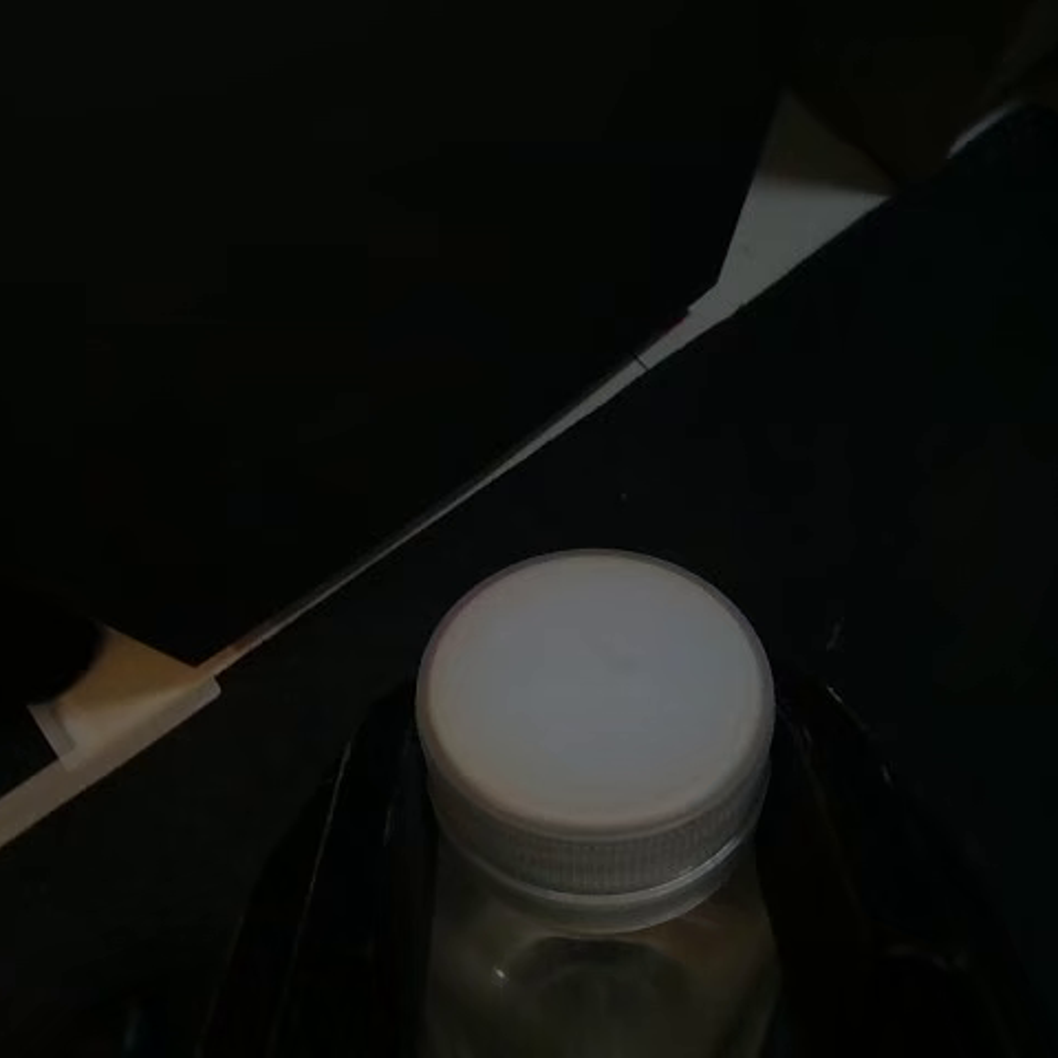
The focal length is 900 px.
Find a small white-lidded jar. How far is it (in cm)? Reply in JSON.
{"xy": [594, 688], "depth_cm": 8.4}
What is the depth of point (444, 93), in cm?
29.8
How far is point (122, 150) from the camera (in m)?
0.237
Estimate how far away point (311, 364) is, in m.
0.380
